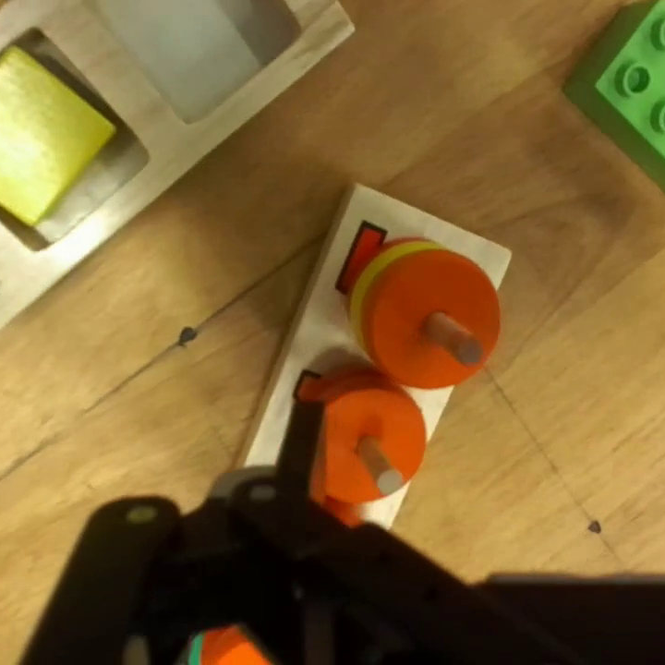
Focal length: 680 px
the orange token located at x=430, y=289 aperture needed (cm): 3.6
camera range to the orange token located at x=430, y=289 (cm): 17.0
